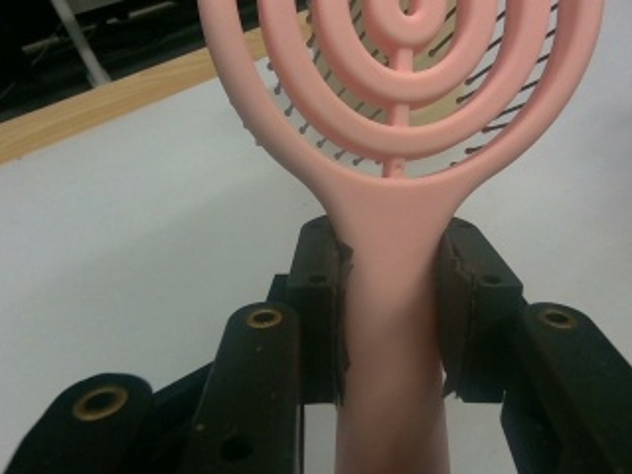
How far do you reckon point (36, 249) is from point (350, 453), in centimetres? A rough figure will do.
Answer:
25
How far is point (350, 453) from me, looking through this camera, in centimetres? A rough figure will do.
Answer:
8
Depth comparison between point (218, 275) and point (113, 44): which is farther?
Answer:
point (113, 44)
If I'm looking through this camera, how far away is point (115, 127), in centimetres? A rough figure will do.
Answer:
34
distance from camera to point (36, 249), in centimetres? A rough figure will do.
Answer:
26
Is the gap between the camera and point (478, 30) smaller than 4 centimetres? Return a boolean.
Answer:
false
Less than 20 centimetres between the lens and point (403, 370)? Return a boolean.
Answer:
true
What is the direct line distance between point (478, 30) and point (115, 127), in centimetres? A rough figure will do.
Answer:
32
